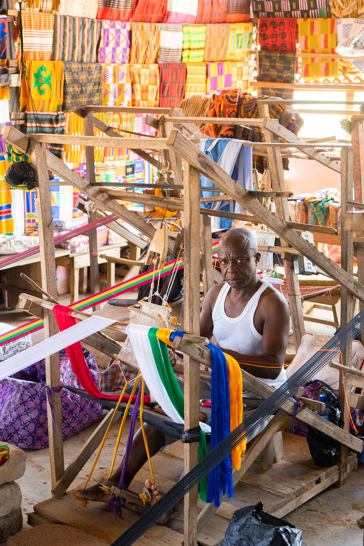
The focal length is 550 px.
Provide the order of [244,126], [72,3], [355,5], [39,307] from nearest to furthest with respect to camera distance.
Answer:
[39,307], [244,126], [72,3], [355,5]

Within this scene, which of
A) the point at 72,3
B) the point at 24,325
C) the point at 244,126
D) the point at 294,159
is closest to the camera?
the point at 24,325

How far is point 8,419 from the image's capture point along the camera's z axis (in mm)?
3664

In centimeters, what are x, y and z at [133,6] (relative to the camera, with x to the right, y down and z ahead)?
(-62, -341, 699)

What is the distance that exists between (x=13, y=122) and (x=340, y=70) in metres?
4.78

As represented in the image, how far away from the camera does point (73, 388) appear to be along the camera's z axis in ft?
9.27

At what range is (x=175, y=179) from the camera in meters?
3.64

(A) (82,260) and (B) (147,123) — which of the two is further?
(A) (82,260)

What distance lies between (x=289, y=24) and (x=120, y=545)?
25.3ft

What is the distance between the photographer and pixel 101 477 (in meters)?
2.92

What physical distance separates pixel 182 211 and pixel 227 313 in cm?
71

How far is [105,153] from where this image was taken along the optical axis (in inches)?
275

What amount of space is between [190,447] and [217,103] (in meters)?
3.17

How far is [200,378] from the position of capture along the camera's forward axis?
251cm

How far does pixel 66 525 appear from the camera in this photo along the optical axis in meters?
2.65

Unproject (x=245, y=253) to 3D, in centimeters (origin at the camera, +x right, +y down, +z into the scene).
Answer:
(33, -10, 287)

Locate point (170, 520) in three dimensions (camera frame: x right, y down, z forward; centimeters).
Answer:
(-6, 124, 272)

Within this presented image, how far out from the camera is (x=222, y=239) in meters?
2.92

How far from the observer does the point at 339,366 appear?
1504mm

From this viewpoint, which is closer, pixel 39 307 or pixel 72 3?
pixel 39 307

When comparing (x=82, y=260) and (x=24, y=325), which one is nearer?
(x=24, y=325)

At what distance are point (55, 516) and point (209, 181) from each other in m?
2.37

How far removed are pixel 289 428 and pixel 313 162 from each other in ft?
19.3
